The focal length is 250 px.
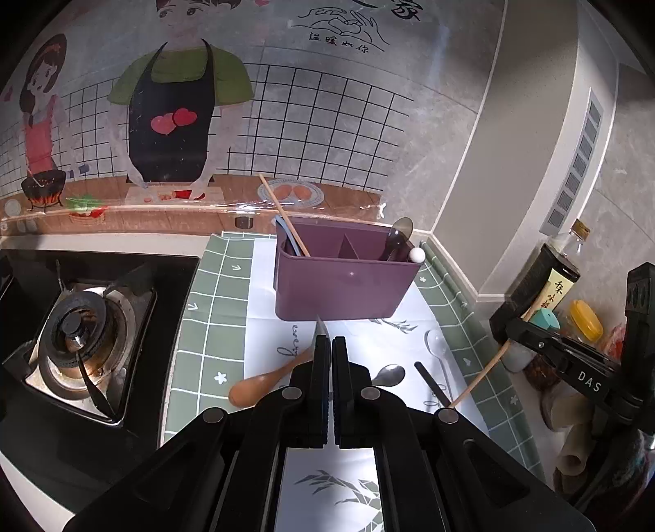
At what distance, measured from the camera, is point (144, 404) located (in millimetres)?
185

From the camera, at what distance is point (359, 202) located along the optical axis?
1.497ft

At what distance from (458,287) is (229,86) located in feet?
1.684

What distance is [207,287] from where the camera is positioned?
33.1cm

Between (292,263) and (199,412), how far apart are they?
18.8cm

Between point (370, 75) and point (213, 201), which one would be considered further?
point (213, 201)

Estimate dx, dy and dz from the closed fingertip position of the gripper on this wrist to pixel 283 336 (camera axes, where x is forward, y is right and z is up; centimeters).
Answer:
(17.7, -5.7, -4.0)

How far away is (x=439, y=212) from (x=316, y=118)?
321mm

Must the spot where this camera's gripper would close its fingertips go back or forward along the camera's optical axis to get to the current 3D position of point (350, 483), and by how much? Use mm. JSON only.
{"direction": "forward", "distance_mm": 54}

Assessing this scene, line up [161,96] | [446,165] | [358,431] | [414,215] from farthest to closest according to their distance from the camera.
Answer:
[414,215]
[446,165]
[161,96]
[358,431]

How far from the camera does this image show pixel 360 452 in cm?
21.3

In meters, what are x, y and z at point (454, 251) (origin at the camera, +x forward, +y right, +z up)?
(0.454, 0.250, 0.051)

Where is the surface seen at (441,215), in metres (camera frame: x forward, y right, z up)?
(0.496, 0.243, 0.133)

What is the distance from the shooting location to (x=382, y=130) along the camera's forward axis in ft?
1.209

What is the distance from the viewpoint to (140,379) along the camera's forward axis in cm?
20.3

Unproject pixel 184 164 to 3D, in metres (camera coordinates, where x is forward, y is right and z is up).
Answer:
(0.346, -0.244, 0.191)

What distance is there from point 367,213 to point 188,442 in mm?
467

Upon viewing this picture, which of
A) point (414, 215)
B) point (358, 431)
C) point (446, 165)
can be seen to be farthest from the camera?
point (414, 215)

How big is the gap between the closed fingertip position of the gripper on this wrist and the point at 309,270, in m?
0.153

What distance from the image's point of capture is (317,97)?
12.49 inches

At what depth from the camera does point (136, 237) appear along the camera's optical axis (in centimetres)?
37.4

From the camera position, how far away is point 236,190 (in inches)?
15.75

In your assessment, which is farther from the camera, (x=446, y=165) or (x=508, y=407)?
(x=446, y=165)

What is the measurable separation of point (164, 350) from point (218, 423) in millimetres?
245

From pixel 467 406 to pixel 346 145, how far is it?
43.9 centimetres

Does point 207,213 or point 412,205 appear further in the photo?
point 412,205

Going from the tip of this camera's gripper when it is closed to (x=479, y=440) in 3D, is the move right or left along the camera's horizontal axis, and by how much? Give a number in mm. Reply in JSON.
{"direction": "right", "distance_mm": 42}
